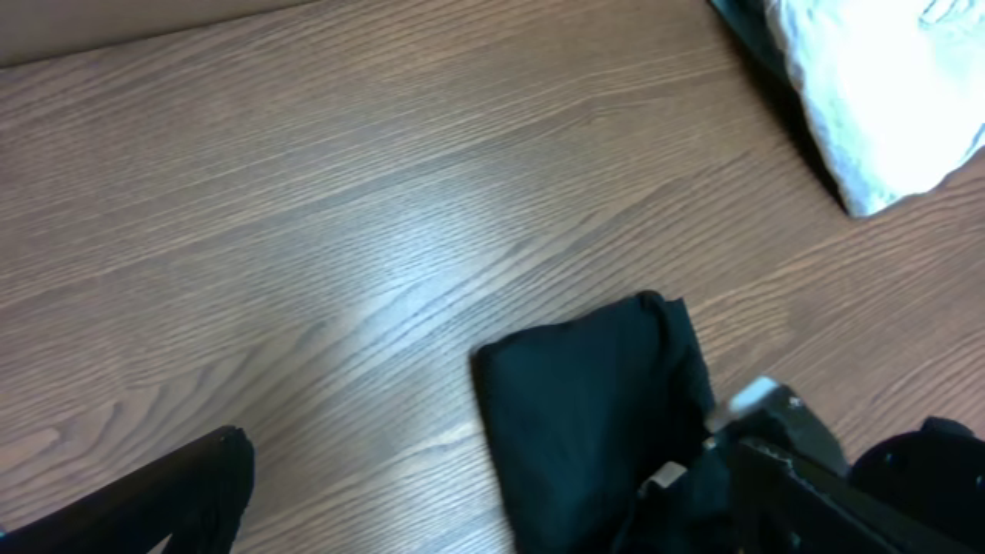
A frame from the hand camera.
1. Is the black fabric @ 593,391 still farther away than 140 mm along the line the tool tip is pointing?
Yes
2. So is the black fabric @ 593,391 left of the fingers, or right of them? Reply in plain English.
Aligning the TCP with the black fabric @ 593,391 requires a shift to the right.
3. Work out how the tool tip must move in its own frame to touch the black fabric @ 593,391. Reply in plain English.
Measured from the fingertips in the tool frame, the black fabric @ 593,391 lies 81 mm right, 192 mm down and 257 mm forward.
